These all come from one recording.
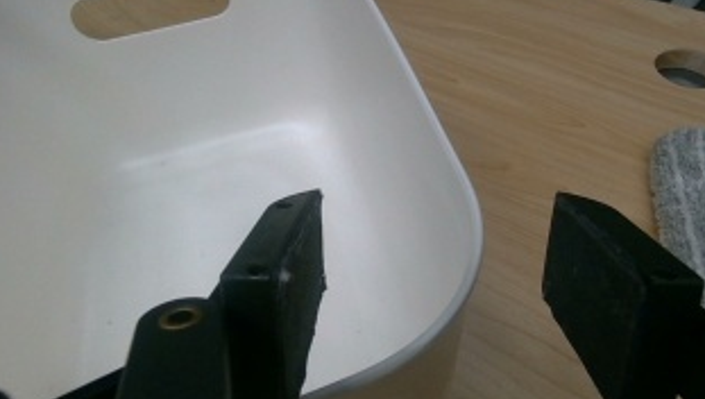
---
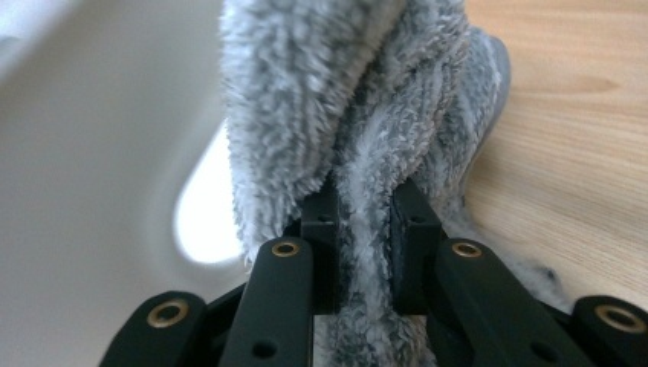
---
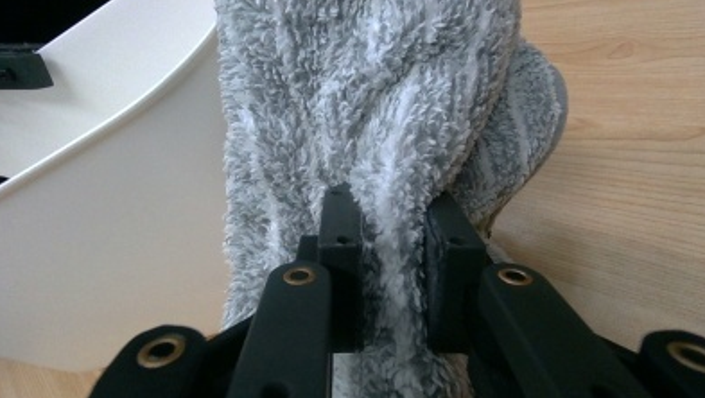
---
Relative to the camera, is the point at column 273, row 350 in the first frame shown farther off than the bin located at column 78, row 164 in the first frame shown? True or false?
False

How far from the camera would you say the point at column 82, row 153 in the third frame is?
0.161 m

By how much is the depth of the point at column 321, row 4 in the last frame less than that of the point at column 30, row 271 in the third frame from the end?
0.165 m

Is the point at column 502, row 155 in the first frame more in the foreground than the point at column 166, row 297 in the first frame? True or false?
False

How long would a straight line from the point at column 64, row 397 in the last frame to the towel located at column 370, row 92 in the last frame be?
0.309 m

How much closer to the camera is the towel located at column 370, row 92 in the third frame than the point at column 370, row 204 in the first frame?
0.185 m

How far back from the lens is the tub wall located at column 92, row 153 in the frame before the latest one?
0.269 m

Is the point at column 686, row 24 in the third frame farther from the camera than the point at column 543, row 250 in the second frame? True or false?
True

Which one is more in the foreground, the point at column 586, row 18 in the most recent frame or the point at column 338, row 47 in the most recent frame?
The point at column 338, row 47 in the most recent frame

